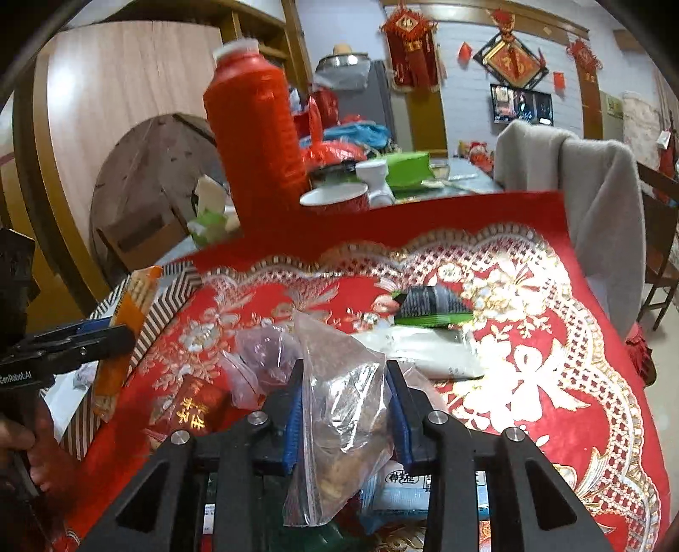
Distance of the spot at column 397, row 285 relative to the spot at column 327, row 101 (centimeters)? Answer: 125.1 cm
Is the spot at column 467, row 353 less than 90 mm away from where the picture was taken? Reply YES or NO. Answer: NO
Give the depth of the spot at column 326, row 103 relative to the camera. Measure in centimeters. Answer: 103.8 cm
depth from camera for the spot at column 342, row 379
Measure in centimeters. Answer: 10.1 cm
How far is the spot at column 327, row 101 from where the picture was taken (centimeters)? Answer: 103.8 cm
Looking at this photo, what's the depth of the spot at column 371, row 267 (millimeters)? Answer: 306 mm
